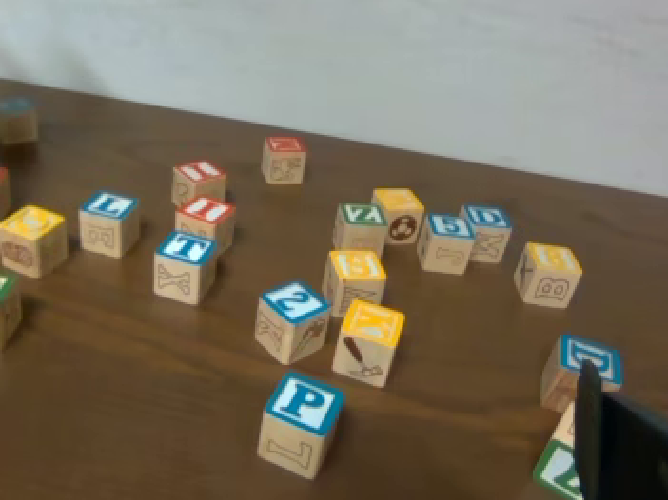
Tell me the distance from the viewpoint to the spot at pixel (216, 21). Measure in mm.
I'd estimate 573 mm.
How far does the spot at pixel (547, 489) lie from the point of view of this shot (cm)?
I'd say 30.7 cm.
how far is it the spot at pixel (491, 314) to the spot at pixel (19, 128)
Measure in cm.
40.5 cm
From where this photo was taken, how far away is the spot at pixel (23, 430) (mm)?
Approximately 275 mm.
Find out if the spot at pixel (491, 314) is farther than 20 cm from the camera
yes
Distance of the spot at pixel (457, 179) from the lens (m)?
0.584 m.
